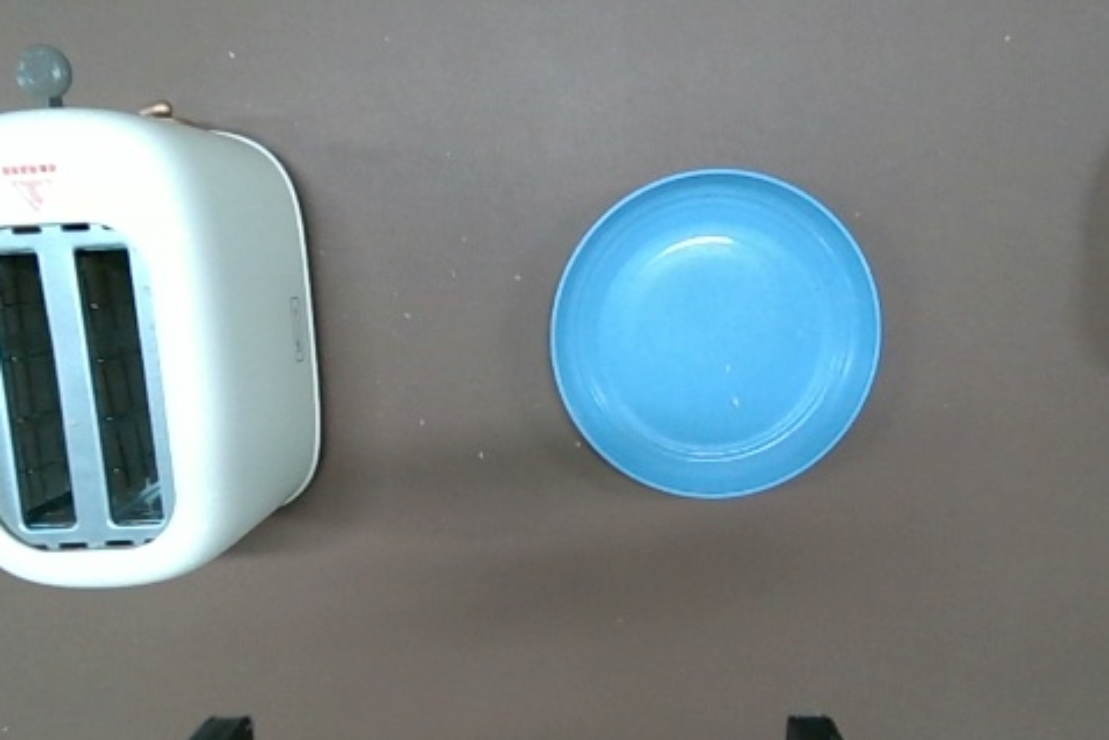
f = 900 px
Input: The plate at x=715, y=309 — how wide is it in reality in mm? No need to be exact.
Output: about 198 millimetres
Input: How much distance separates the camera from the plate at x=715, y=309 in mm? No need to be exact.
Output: about 552 millimetres
